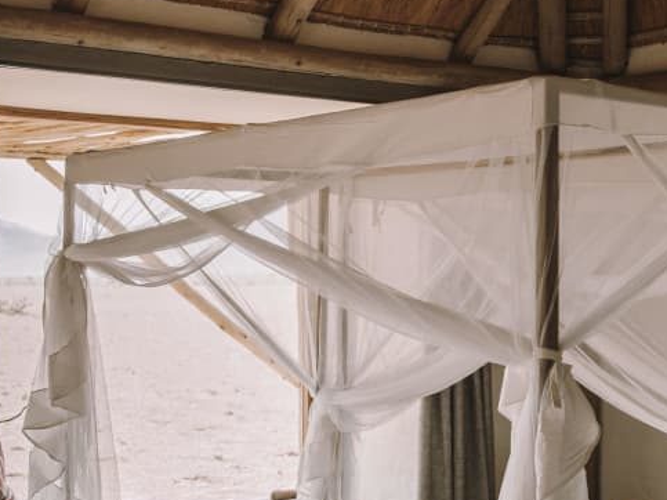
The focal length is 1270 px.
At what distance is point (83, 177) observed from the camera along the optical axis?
417 cm

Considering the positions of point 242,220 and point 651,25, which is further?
point 651,25

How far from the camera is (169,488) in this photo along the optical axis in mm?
10454

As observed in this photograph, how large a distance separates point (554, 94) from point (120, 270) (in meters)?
1.89

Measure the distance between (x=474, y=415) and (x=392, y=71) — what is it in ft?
5.50

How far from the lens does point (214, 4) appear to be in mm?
5525

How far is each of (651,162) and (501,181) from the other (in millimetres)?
355

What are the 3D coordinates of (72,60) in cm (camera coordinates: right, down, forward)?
(-100, -73, 519)

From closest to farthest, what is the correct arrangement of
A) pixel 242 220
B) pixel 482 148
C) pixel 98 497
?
pixel 482 148 → pixel 242 220 → pixel 98 497

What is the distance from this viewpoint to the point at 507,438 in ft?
21.2

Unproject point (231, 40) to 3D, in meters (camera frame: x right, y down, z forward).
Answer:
(-0.41, -0.86, 5.49)

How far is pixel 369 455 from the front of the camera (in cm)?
677

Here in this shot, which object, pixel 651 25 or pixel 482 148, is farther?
pixel 651 25

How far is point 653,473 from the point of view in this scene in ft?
20.3

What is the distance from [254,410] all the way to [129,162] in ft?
24.9

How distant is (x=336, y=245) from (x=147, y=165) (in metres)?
0.65

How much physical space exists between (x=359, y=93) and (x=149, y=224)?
2.15m

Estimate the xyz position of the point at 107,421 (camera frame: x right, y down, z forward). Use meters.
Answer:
(-0.72, 0.56, 4.18)

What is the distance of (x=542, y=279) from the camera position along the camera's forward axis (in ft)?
8.52

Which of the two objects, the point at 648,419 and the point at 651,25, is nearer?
the point at 648,419

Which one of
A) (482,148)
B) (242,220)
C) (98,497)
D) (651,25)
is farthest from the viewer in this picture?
(651,25)

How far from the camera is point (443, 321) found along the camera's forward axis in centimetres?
295

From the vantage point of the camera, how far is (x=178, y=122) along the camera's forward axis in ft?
21.7
